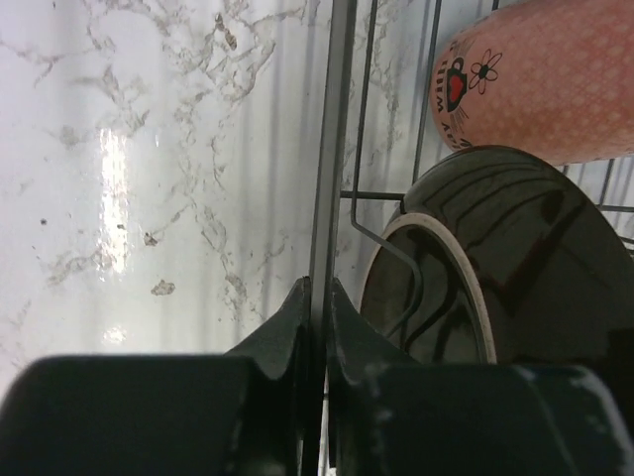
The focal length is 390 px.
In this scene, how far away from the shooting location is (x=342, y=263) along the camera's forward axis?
21.3 centimetres

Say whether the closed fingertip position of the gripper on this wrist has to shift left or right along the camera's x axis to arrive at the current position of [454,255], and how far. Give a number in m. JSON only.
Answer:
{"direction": "right", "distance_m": 0.043}

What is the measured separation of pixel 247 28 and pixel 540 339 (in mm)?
167

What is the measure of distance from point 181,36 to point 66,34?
44 millimetres

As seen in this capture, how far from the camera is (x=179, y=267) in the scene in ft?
0.62

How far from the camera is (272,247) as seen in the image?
0.20m

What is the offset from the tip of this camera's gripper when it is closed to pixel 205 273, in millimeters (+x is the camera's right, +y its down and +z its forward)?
(-57, -2, 45)

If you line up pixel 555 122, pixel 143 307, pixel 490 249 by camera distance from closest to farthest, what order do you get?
pixel 490 249 < pixel 555 122 < pixel 143 307

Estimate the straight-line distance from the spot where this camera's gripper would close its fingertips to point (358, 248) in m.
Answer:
0.07

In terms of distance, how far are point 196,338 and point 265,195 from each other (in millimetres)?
83

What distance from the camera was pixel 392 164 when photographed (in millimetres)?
207

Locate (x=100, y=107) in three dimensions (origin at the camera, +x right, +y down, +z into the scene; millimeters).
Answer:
(-95, -57, 165)

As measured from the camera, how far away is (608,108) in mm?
122

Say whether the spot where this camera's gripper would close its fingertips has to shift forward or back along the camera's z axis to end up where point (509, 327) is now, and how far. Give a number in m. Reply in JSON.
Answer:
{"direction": "back", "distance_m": 0.046}

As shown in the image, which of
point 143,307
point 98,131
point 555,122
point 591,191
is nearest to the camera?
point 555,122

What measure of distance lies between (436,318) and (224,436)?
110 mm

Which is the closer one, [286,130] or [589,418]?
[589,418]

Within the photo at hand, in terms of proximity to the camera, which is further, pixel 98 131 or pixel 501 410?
pixel 98 131

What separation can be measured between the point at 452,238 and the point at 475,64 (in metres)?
0.09

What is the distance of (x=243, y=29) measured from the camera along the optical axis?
0.17 metres

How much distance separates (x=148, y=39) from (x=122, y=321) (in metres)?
0.13

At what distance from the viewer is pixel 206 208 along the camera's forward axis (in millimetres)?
187

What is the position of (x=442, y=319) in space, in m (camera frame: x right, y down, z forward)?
(0.039, 0.026, 0.127)

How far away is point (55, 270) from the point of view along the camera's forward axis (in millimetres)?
176

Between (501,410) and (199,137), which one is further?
(199,137)

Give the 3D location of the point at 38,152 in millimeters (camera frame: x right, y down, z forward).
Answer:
(-120, -37, 163)

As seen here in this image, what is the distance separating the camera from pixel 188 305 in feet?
0.64
